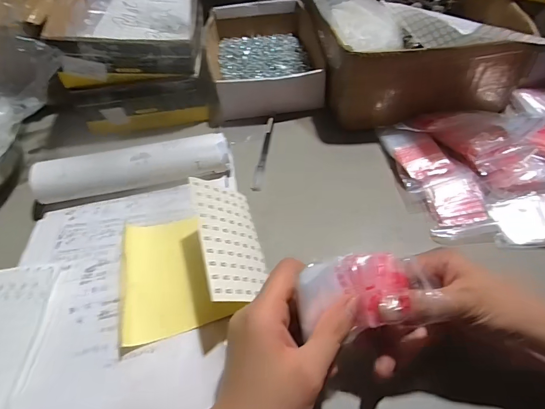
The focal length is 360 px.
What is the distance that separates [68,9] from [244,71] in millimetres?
263

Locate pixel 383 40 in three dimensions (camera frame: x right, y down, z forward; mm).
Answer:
(145, -216, 442)

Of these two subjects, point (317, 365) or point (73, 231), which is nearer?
point (317, 365)

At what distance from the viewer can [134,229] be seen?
15.48 inches

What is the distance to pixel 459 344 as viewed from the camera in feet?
1.000

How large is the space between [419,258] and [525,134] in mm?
279

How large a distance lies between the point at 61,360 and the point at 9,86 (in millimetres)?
363

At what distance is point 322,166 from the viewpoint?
0.465 metres

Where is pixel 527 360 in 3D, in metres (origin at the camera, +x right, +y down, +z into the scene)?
(0.191, 0.115, 0.270)

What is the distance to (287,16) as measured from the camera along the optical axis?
0.635 meters

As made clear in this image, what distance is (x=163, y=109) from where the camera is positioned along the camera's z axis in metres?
0.510

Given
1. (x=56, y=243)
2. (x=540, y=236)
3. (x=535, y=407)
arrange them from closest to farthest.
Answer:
(x=535, y=407) → (x=540, y=236) → (x=56, y=243)

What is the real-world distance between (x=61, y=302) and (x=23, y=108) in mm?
266

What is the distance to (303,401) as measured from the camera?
0.776 feet

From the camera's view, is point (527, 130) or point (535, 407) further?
point (527, 130)

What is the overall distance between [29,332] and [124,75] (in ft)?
1.009

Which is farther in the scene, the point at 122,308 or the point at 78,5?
the point at 78,5

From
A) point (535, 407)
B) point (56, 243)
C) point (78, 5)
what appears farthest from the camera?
point (78, 5)

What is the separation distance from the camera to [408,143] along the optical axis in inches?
17.43

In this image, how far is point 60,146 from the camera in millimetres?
542

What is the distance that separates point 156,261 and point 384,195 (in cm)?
26.2

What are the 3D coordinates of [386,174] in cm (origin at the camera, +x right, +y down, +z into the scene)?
(14.1, -3.9, 43.3)

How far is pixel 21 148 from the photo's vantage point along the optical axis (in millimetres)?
525
